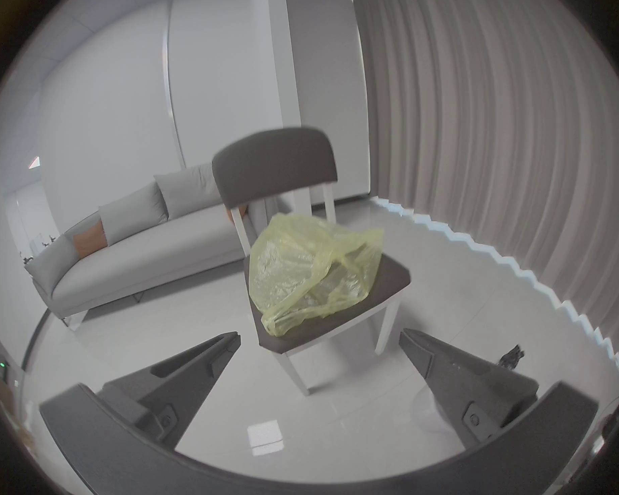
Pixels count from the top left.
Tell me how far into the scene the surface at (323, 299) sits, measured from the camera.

323 millimetres.

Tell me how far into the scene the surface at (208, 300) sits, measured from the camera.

999 millimetres.

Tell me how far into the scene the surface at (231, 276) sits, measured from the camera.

1180 millimetres.

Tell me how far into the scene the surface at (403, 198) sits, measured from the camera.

1691 millimetres.

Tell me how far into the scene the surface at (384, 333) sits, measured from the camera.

538 millimetres.

